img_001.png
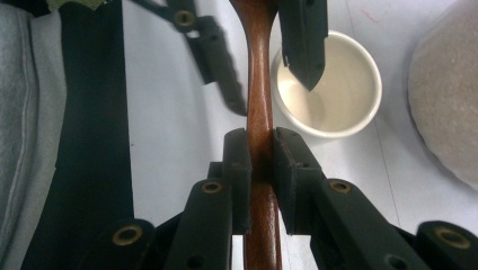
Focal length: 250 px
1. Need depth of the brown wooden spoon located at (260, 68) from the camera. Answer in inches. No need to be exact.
4
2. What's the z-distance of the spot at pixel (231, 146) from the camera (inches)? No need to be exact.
3
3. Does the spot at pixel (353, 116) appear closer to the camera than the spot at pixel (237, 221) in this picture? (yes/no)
No.
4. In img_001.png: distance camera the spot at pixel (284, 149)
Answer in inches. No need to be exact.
3
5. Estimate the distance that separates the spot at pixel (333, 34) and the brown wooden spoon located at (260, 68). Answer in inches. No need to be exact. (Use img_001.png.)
3
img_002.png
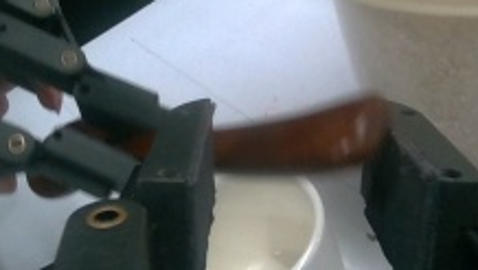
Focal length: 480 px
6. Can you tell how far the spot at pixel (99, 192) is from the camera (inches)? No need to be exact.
6
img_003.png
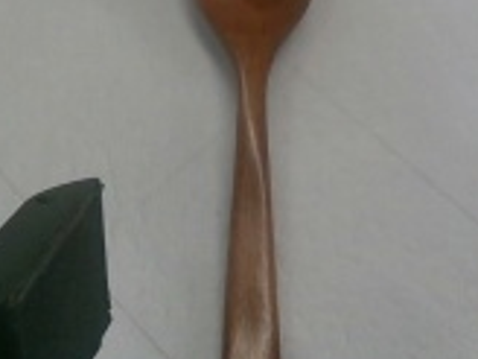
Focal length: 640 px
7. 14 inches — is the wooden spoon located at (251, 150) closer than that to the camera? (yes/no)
Yes.
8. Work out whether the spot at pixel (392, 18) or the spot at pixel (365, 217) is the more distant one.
spot at pixel (392, 18)
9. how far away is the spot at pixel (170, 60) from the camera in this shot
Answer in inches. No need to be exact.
8
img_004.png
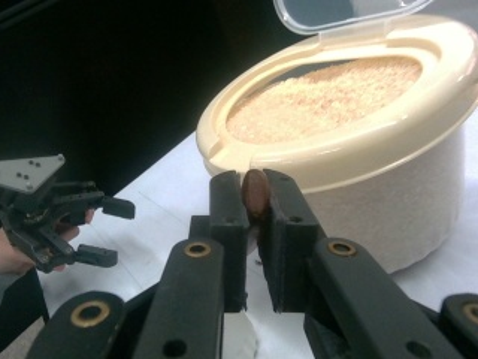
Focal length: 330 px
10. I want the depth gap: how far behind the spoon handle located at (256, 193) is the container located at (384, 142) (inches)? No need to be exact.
3
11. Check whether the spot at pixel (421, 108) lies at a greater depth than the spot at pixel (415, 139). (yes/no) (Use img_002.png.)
Yes.
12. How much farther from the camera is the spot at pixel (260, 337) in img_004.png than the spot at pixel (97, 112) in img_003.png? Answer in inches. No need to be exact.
3
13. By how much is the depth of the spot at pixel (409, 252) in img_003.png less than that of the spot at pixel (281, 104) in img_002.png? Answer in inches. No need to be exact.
6
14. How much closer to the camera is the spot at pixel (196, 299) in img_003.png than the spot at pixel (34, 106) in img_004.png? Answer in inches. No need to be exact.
33
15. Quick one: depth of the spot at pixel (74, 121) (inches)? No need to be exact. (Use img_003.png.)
8
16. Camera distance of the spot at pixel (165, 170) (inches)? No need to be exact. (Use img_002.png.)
3
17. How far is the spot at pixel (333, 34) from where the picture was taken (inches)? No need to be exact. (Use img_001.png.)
6
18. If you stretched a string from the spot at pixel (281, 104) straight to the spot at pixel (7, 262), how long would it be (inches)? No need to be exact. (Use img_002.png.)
8
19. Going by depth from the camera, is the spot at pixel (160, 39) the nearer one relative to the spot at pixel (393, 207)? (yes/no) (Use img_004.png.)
No.
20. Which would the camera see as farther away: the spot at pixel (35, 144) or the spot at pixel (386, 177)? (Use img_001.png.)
spot at pixel (35, 144)
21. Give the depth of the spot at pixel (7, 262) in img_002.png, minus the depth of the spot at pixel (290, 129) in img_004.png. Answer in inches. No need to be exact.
3
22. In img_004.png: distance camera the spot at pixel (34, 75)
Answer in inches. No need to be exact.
39
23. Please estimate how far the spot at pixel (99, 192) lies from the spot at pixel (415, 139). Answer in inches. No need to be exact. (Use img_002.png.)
4
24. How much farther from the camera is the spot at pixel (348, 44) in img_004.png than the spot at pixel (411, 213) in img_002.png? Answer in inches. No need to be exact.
8
